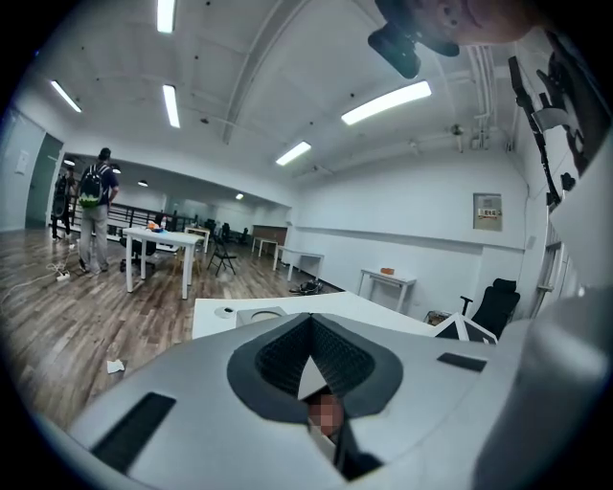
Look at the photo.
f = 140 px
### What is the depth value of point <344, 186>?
3.54 m

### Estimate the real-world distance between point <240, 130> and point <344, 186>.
3.02 m

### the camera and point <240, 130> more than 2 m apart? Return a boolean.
true

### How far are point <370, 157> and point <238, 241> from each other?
5.42 m

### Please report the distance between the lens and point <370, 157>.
2.85 m

